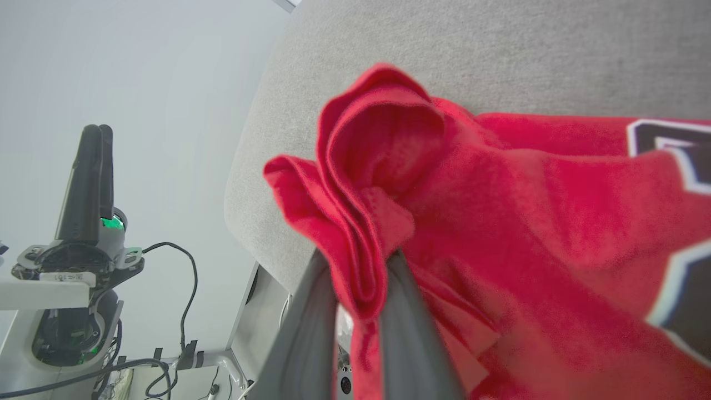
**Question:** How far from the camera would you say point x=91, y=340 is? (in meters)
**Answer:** Roughly 0.209 m

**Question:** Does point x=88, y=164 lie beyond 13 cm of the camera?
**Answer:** Yep

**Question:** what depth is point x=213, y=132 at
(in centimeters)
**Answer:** Roughly 80.2 cm

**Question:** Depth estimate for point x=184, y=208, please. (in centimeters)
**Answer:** Roughly 83.5 cm

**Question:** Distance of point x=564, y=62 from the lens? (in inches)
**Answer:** Roughly 5.3 in

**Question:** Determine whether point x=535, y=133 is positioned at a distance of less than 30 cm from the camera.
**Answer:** Yep

